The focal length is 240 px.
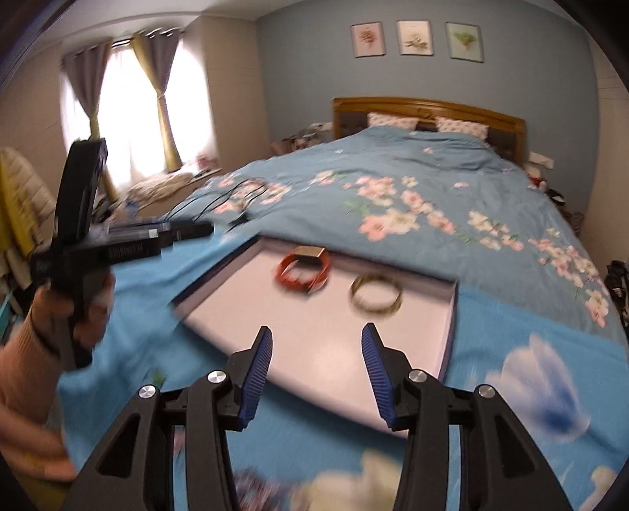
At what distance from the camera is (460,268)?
409 millimetres

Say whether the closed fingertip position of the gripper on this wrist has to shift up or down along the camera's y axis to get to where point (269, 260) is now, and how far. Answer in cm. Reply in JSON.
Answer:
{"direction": "up", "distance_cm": 5.4}

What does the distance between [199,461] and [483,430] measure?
77 mm

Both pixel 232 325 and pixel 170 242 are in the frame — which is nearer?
pixel 170 242

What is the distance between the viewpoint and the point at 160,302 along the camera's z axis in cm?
30.6

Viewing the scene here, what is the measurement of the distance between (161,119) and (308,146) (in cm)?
162.1

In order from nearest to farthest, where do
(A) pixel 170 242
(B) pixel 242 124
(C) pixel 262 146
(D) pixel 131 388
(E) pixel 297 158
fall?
(A) pixel 170 242 < (D) pixel 131 388 < (E) pixel 297 158 < (B) pixel 242 124 < (C) pixel 262 146

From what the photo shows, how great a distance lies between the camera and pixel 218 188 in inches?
39.67

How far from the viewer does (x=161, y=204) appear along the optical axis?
182.3 cm

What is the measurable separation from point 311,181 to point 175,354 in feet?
2.624

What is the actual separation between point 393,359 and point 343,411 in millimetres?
125

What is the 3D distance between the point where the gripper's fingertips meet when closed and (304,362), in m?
0.108

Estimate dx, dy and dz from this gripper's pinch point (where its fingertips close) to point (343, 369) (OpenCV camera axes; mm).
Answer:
(24, 54, 84)

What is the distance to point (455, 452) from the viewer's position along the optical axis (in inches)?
5.12

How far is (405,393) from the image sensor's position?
0.229 ft

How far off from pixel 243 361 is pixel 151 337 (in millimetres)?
254

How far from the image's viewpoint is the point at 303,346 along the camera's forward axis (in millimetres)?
238

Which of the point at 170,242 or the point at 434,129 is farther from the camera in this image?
the point at 434,129

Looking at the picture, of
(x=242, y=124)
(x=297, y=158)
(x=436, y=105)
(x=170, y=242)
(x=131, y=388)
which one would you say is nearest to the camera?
(x=170, y=242)

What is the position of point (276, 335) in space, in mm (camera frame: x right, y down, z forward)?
(-42, 68, 252)

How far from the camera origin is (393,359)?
8.6 centimetres

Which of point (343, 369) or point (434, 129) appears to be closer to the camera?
point (343, 369)

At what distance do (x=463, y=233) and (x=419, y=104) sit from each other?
176.1 cm

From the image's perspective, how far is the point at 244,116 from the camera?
7.330 ft

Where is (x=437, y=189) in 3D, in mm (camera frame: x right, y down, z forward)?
(466, -317, 800)

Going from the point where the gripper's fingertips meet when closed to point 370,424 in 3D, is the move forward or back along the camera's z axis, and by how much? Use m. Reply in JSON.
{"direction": "forward", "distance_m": 0.036}

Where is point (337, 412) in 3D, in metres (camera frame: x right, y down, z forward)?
(0.018, 0.118, 0.179)
